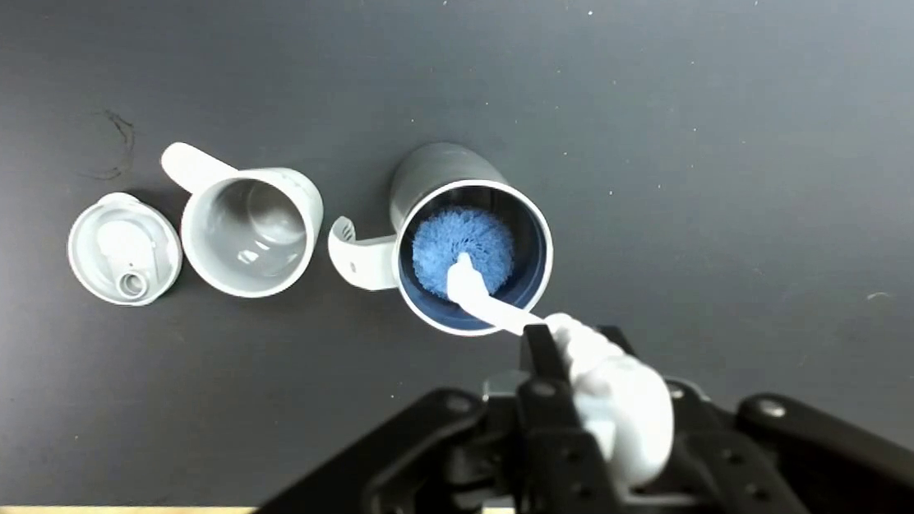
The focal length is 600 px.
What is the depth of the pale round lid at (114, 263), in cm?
51.3
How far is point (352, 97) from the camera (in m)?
0.502
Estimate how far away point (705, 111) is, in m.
0.537
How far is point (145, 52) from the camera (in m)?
0.475
